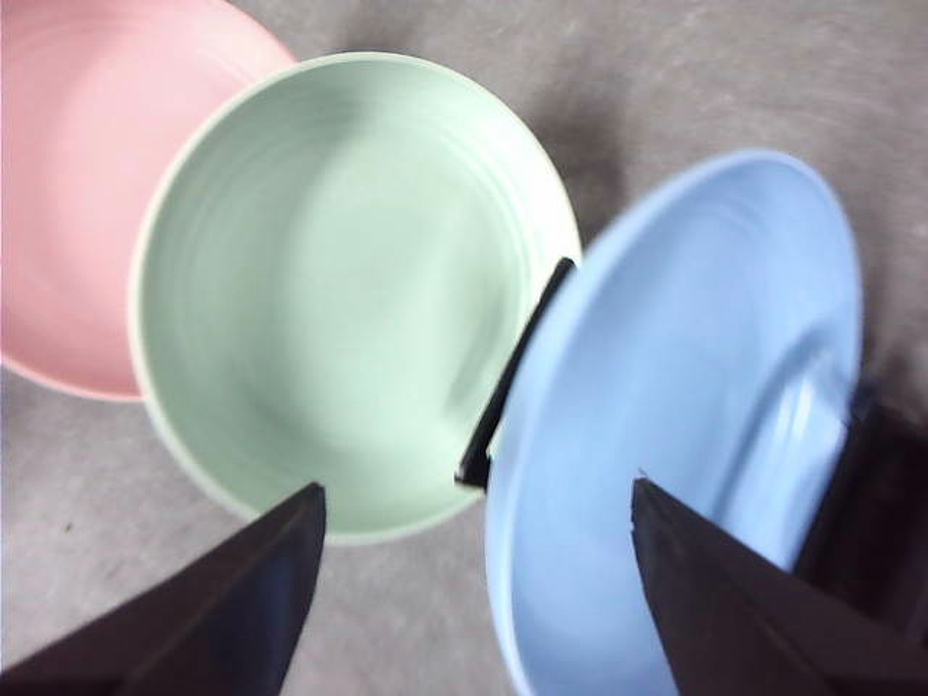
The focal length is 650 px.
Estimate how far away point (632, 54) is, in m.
0.37
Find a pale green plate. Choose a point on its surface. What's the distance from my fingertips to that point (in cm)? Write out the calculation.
Where the fingertips would meet: pixel (480, 502), depth: about 12.3 cm
Pale green plate: pixel (355, 235), depth: about 27.9 cm
Forward = object depth - fingertip depth = 27.9 - 12.3 = 15.6 cm
Right of the fingertips: about -5.2 cm
Down from the fingertips: about -7.7 cm
Straight-line distance = sqrt(forward^2 + right^2 + down^2) = sqrt(15.6^2 + (-5.2)^2 + (-7.7)^2) = 18.2 cm
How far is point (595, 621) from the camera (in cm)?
22.8
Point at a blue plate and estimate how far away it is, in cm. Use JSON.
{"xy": [690, 361], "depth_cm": 24.8}
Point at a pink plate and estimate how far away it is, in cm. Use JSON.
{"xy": [110, 80], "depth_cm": 31.2}
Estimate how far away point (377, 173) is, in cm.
27.8
